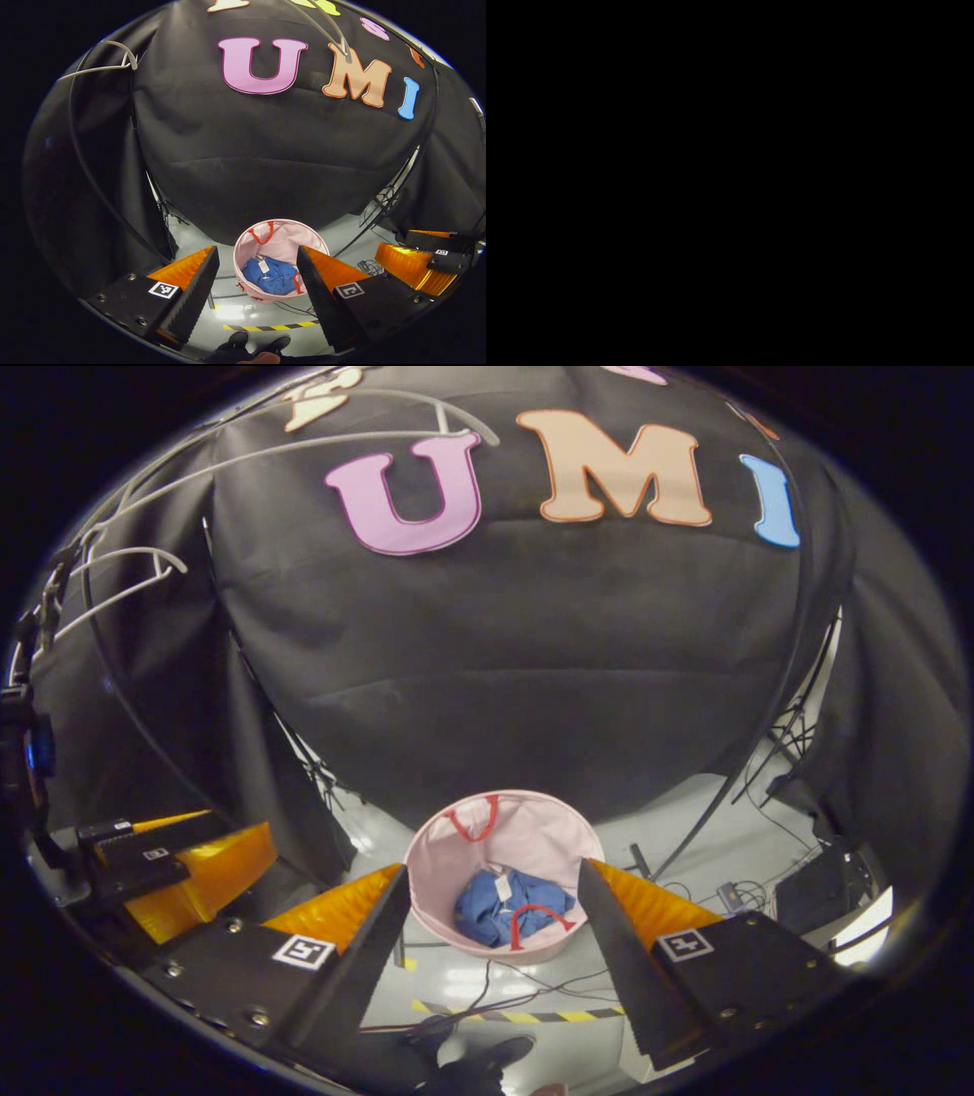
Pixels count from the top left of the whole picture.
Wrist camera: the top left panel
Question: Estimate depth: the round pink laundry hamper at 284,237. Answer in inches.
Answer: 26.8 in

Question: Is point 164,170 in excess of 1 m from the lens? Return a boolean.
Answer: false

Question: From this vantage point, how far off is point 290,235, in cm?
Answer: 66.3 cm

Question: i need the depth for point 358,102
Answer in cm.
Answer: 42.9 cm

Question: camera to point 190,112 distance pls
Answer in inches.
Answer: 19.3 in

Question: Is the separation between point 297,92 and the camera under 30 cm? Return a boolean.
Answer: false

